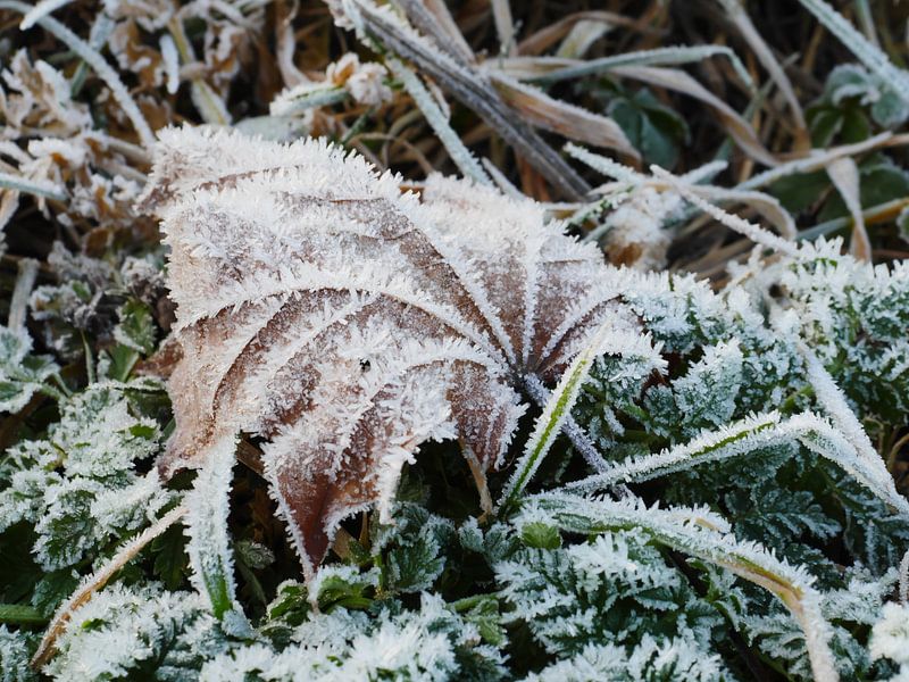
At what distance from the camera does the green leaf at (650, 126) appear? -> 23.9 centimetres
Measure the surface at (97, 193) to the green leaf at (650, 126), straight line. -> 10.4 centimetres
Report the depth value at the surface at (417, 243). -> 17.4 centimetres
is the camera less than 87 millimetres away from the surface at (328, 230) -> No
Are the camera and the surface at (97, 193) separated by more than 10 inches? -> No
